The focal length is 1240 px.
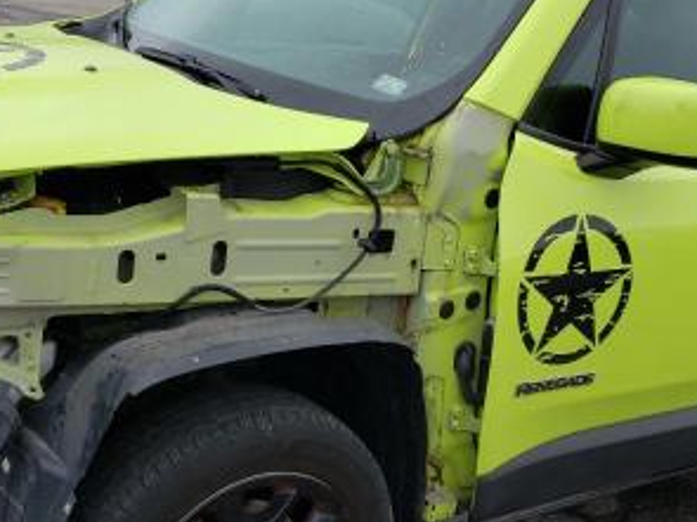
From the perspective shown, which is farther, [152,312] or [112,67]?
[112,67]

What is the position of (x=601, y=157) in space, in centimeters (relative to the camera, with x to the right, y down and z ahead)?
(59, -24, 289)

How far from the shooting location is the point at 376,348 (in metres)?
2.74

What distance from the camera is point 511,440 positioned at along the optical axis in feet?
9.79

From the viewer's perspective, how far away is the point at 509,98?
111 inches

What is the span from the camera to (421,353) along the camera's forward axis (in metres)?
2.83

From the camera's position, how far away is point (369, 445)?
2900 millimetres

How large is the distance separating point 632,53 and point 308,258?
3.42ft

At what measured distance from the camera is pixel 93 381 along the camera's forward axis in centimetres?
239

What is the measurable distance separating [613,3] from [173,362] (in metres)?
1.44

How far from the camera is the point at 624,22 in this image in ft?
10.1

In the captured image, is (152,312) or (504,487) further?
(504,487)

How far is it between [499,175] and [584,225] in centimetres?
26

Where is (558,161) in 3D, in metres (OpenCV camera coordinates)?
(0.49, -0.23, 2.87)

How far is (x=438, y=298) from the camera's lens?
2.81 meters

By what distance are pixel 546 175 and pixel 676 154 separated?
298mm

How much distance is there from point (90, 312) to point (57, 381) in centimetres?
16

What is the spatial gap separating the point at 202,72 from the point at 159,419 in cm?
98

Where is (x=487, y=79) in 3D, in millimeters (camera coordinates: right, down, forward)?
(320, -416, 2832)

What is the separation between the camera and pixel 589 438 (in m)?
3.17
